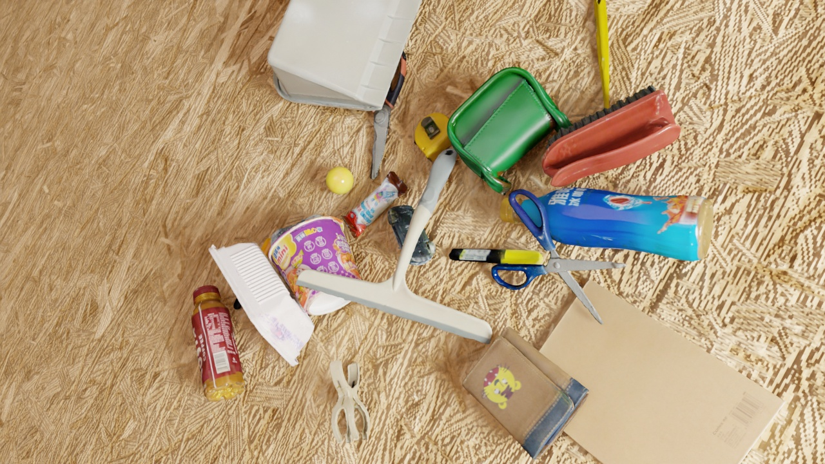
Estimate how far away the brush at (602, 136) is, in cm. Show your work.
Edges: (543, 171), (671, 109)
Physical span across the view ≈ 15.6 cm
Span in the image = √((671 - 543)² + (171 - 109)²) = 142 px
Focal length ≈ 590 px
Depth = focal length · physical span / span in the image = 590 · 15.6 / 142 = 64.8 cm
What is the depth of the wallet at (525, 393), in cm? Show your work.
Edges: (478, 359), (563, 428)
Physical span across the view ≈ 11.6 cm
Span in the image = √((563 - 478)² + (428 - 359)²) = 109 px
Depth = focal length · physical span / span in the image = 590 · 11.6 / 109 = 62.8 cm
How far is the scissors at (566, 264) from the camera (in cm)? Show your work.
Edges: (492, 276), (601, 318)
Physical span across the view ≈ 12.6 cm
Span in the image = √((601 - 492)² + (318 - 276)²) = 117 px
Depth = focal length · physical span / span in the image = 590 · 12.6 / 117 = 63.5 cm
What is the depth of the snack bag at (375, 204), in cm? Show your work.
Edges: (349, 228), (400, 179)
Physical span across the view ≈ 9.9 cm
Span in the image = √((400 - 349)² + (228 - 179)²) = 71 px
Depth = focal length · physical span / span in the image = 590 · 9.9 / 71 = 82.3 cm
